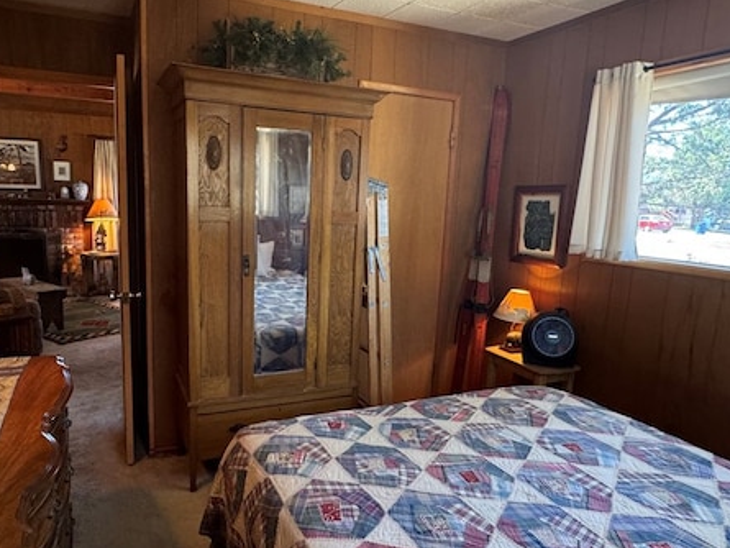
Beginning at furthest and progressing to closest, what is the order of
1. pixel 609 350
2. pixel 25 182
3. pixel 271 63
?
1. pixel 25 182
2. pixel 609 350
3. pixel 271 63

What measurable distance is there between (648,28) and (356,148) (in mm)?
1618

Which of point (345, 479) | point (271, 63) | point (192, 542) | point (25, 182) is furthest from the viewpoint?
point (25, 182)

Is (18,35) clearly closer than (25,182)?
Yes

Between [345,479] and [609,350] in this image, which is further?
[609,350]

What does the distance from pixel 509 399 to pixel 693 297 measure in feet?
3.57

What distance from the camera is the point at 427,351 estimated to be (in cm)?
361

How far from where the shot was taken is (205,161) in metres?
2.30

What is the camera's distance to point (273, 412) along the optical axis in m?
2.64

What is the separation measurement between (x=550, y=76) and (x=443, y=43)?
701 mm

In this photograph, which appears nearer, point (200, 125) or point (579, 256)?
point (200, 125)

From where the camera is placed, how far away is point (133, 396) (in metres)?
2.78

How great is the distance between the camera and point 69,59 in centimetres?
300

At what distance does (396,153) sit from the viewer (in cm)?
328

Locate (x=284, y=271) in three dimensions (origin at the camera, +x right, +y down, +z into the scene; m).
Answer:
(-0.43, -0.01, 2.58)

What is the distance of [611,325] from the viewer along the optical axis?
294 cm

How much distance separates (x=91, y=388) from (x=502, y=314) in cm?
311

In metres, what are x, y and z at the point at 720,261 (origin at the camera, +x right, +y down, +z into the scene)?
(1.68, -0.06, 2.57)

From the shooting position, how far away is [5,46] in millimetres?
2807

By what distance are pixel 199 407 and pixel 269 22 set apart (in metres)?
2.02

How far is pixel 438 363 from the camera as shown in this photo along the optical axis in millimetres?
3666

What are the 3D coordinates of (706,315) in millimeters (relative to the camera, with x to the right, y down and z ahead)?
(1602, 201, 2536)

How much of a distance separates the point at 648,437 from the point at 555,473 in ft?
1.92
